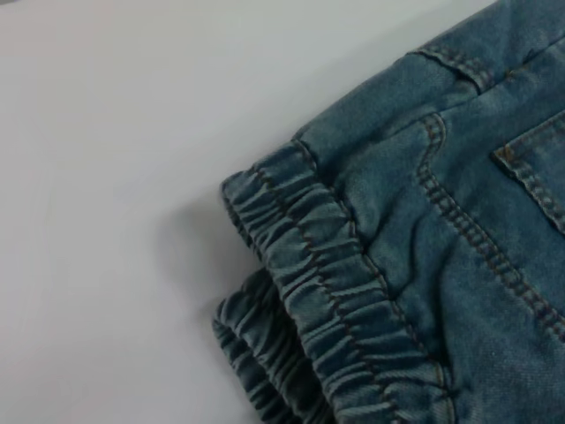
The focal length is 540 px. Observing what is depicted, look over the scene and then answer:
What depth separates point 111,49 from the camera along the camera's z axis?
0.30 metres

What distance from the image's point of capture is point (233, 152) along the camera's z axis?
0.908ft

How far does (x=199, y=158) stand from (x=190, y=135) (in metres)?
0.01

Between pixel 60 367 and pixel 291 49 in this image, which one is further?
pixel 291 49

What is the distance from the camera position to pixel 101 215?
0.26 metres

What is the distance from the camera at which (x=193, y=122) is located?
285 mm

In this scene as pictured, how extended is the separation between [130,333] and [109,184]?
76mm

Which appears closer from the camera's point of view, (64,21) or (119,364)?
(119,364)

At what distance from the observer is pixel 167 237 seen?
25.6cm

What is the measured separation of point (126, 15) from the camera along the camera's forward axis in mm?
317

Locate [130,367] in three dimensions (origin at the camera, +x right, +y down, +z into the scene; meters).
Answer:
(-0.063, 0.065, 0.232)

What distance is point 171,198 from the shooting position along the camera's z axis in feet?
0.87

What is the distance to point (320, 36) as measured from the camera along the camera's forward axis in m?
0.31

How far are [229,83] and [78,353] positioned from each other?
15.8 centimetres

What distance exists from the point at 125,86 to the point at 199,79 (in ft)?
0.13

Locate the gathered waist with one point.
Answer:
(327,265)

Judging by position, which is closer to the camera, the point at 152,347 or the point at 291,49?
the point at 152,347

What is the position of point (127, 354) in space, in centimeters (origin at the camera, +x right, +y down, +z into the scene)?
(-6.4, 6.0, 23.4)
